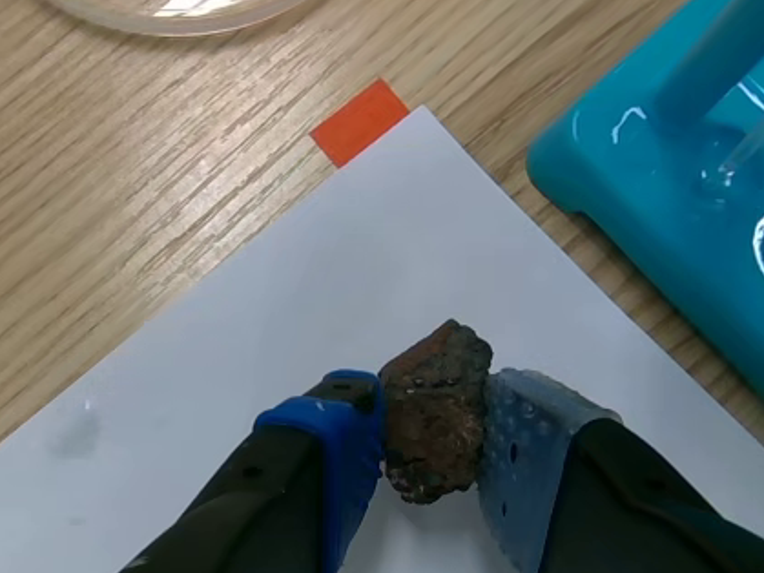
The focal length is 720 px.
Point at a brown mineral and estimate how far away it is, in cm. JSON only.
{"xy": [433, 413], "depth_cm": 13.3}
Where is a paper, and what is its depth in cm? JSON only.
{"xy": [126, 489], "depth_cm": 13.0}
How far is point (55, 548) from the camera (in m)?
0.128
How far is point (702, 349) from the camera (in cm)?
13.9
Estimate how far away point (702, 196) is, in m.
0.129
